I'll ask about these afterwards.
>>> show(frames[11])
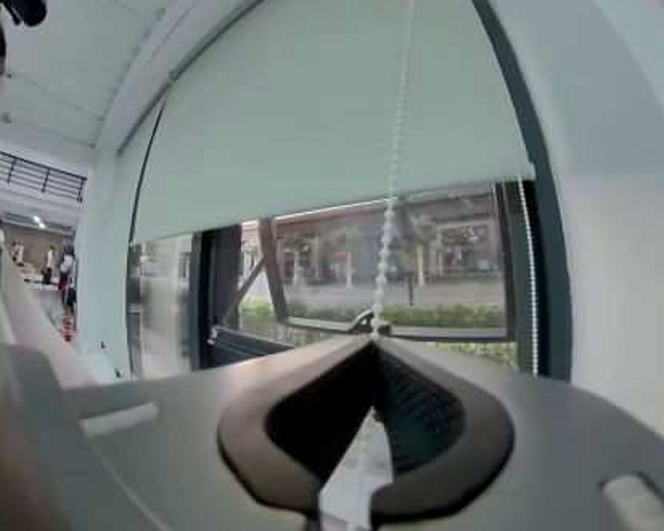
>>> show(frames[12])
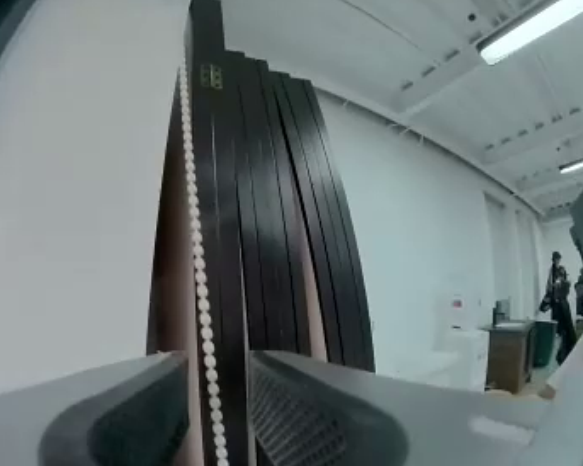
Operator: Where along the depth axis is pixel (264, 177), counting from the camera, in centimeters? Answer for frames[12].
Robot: 49.1
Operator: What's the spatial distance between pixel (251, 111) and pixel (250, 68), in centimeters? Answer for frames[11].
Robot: 23.6
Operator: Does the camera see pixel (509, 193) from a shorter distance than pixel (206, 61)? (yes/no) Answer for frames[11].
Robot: yes
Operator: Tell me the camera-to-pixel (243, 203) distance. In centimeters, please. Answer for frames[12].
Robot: 45.5
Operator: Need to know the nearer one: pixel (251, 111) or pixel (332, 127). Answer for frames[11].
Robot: pixel (332, 127)
